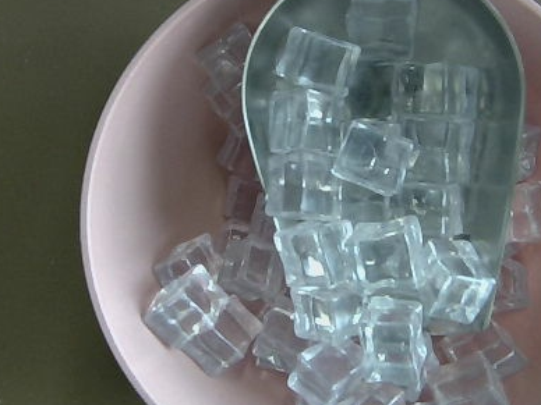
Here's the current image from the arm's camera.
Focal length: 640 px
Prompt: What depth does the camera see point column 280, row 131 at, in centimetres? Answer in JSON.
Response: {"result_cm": 24.0}

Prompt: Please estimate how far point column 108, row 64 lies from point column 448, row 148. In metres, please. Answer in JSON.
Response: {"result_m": 0.187}

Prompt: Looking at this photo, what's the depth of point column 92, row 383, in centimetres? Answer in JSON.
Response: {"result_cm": 33.2}

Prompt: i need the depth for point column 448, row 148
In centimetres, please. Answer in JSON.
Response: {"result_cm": 23.4}

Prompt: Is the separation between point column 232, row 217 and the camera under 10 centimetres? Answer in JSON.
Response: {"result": false}

